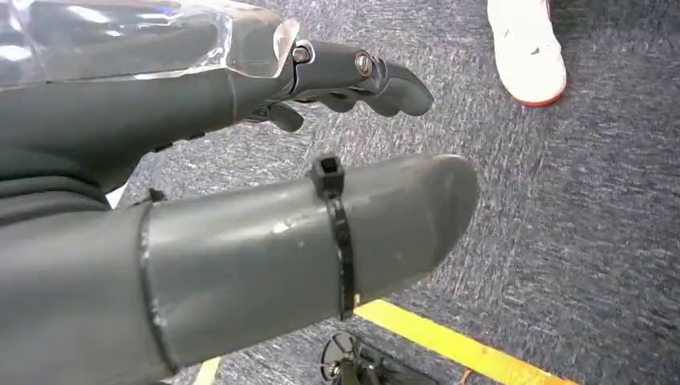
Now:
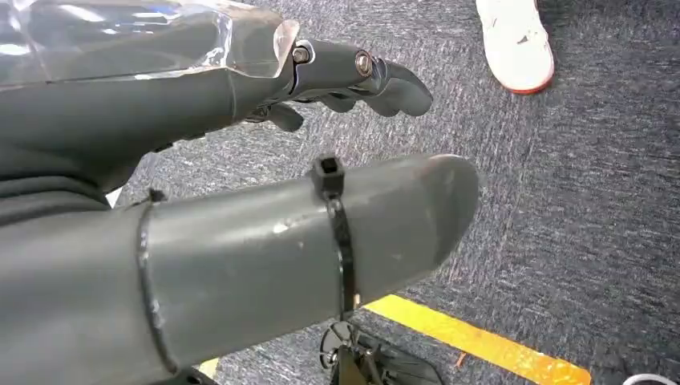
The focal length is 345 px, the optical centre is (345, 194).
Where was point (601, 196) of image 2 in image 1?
[613, 213]
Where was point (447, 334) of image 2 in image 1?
[451, 350]
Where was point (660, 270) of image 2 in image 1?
[673, 292]
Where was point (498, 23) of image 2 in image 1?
[510, 34]
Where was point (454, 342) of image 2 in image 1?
[458, 358]
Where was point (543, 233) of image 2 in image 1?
[552, 249]
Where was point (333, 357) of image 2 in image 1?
[334, 370]
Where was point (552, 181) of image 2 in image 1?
[563, 196]
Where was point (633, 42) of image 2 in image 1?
[649, 56]
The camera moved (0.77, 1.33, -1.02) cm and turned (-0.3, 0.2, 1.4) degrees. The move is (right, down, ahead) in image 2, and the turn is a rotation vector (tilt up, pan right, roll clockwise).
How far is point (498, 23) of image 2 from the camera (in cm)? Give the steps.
In image 1: (510, 34)
Lens distortion: small
Without the rotation = (510, 34) rotated by (0.3, -0.2, -1.4) degrees = (505, 28)
Shift in x = 505 - 498 = 7 px, too small to triangulate
Estimated depth ≈ 60.3 cm
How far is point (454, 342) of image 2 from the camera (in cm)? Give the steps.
In image 1: (458, 358)
Lens distortion: small
Without the rotation = (458, 358) rotated by (0.3, -0.2, -1.4) degrees = (460, 353)
Shift in y = 353 - 342 = 11 px
Pixels from centre = 353 - 194 = 159 px
Depth = (focal length * move down - pixels from centre * move ahead) / shift = (345 * 1.33 - 159 * (-1.02)) / 11 = (458.85 - (-162.18)) / 11 = 621.03 / 11 = 56.5 cm
